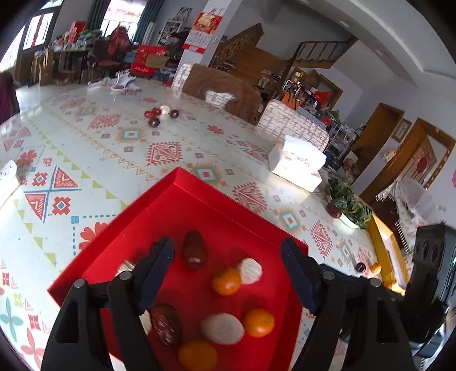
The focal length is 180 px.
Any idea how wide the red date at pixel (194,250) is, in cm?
2.8 cm wide.
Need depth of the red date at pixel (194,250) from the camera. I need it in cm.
About 17.8 cm from the camera.
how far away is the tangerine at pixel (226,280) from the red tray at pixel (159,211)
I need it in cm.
roughly 12.6 cm
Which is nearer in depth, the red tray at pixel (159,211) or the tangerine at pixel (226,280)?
The tangerine is closest.
